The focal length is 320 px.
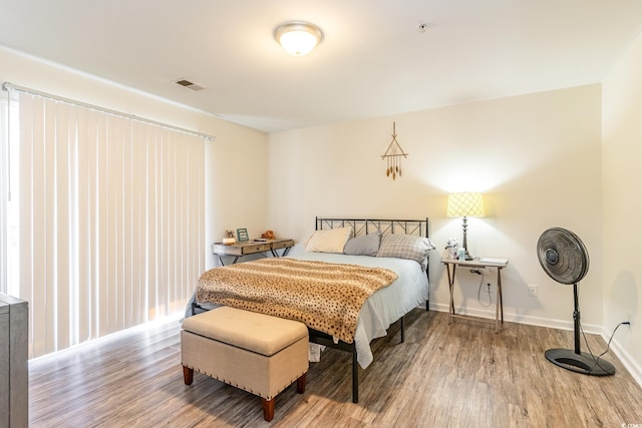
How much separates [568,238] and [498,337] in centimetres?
122

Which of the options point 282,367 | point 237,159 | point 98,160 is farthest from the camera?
point 237,159

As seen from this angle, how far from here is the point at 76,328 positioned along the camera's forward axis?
2.92 meters

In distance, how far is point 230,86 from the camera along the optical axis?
10.8 feet

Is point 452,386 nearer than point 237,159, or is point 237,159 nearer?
point 452,386

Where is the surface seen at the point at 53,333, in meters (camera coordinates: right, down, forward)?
(-2.27, 1.01, 2.76)

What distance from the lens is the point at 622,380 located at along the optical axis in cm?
231

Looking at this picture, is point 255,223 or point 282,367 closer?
point 282,367

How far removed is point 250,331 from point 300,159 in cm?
336

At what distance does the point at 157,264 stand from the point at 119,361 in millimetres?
1153

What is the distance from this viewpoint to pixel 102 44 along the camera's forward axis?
96.1 inches

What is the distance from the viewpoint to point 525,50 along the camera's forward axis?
8.41 ft

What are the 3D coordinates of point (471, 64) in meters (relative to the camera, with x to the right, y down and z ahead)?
(1.30, -1.29, 2.80)

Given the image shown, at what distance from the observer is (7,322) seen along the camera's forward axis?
1.23m

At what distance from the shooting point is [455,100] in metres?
3.72

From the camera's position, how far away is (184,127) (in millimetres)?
3930

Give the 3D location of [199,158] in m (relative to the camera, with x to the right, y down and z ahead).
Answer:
(-1.54, -0.70, 4.11)

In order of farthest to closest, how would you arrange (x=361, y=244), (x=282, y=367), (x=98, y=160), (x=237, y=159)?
(x=237, y=159) → (x=361, y=244) → (x=98, y=160) → (x=282, y=367)

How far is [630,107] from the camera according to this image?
99.0 inches

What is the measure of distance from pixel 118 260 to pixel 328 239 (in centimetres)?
232

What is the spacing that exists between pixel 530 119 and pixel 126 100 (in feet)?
13.9

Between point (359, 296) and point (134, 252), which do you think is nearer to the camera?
point (359, 296)

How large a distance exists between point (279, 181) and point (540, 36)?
3715 millimetres
